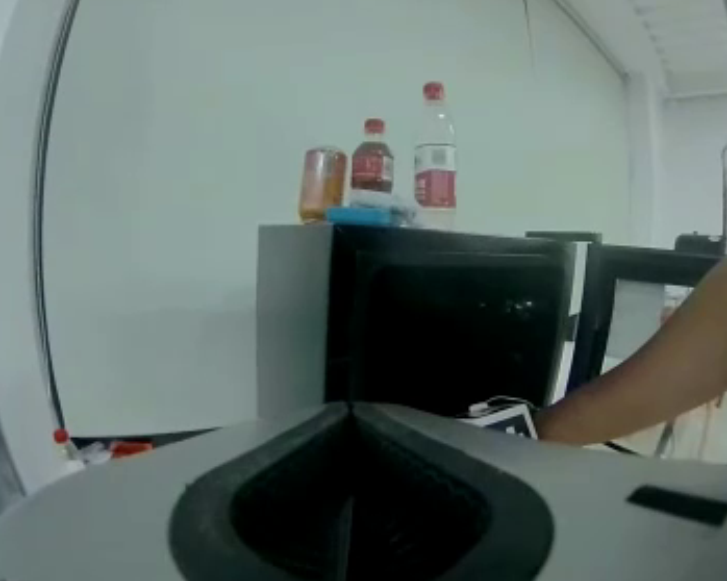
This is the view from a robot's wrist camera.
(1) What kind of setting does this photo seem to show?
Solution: It seems to show an indoor room with pale walls, with an open dark-fronted appliance in the middle.
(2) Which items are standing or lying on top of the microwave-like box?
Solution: There are two red-capped bottles, an orange-toned can and a small blue item next to something whitish.
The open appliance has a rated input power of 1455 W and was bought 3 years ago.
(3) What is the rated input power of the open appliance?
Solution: The rated input power of the open appliance is 1455 W.
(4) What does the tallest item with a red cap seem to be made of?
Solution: It seems to be made of clear plastic.
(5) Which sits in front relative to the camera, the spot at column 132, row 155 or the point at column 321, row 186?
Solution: point at column 321, row 186
